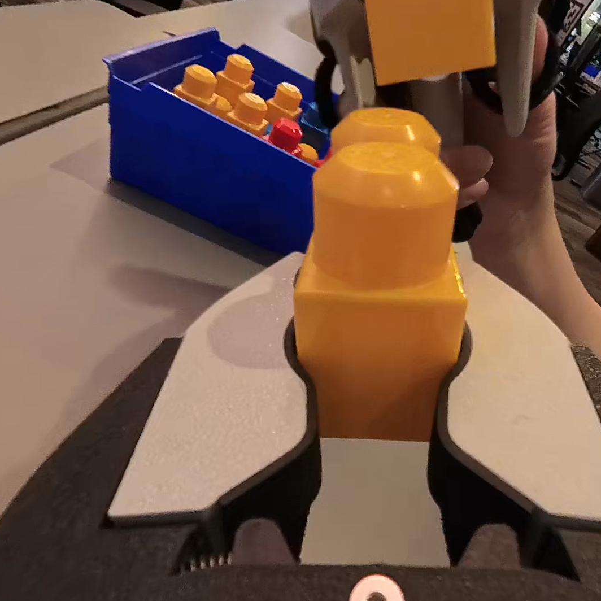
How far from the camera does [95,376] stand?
0.295 meters

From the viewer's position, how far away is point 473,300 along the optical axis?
0.332ft

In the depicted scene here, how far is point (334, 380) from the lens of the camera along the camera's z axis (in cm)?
9.5

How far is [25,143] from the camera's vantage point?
429mm

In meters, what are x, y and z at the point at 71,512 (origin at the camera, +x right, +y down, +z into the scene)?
(-0.030, 0.028, 0.069)

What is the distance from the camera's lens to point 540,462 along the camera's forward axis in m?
0.065

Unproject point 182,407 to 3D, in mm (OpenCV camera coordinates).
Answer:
(-19, 18, 83)

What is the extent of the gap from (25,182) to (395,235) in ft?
1.295

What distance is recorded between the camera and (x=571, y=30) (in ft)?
6.872

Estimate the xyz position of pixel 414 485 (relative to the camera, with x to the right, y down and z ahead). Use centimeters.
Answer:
(8.1, 12.8, 31.0)

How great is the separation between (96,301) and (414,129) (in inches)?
11.46

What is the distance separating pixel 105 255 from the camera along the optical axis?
0.368 metres

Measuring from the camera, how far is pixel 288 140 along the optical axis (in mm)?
418

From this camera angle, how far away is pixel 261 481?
0.069 meters

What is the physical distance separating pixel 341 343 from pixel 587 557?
0.052 metres
